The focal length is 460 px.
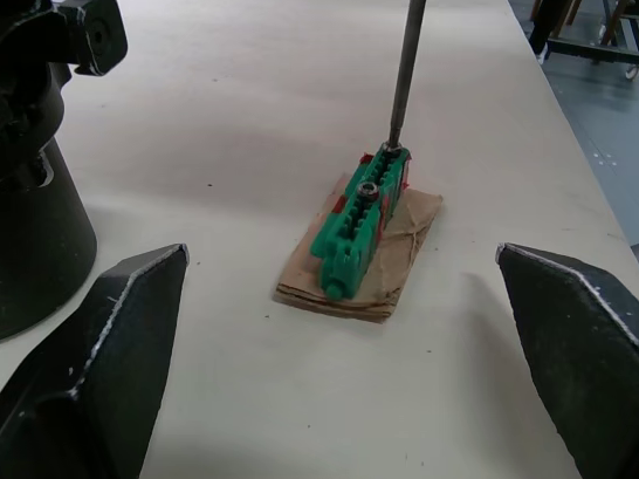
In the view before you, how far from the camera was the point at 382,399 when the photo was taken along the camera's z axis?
9.1cm

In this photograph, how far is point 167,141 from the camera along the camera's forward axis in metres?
0.149

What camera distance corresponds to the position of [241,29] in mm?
217

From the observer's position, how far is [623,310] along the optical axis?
6.8cm

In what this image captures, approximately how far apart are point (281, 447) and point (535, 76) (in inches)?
7.15

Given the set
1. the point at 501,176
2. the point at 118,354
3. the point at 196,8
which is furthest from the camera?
the point at 196,8

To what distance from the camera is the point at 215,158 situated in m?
0.143

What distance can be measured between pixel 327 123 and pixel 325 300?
7.7 centimetres

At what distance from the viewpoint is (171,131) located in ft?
0.503

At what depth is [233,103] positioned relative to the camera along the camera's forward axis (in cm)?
16.7

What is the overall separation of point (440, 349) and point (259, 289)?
0.139ft

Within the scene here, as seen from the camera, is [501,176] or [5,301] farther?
[501,176]

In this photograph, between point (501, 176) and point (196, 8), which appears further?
point (196, 8)

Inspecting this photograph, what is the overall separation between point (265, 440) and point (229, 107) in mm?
120

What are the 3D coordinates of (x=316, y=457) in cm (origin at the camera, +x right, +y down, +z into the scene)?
(-0.1, 3.9, 8.3)

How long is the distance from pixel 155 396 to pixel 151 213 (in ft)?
0.185

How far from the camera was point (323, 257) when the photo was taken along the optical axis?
0.349ft

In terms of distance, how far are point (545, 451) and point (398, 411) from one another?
2.6cm

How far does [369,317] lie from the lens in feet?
0.347

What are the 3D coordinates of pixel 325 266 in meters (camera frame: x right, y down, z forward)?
(0.001, 0.006, 0.106)

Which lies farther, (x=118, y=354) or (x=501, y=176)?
(x=501, y=176)

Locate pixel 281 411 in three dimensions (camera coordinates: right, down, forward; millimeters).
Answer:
(-7, 33, 89)

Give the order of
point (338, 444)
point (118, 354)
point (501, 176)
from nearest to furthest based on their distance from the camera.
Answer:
point (118, 354) → point (338, 444) → point (501, 176)
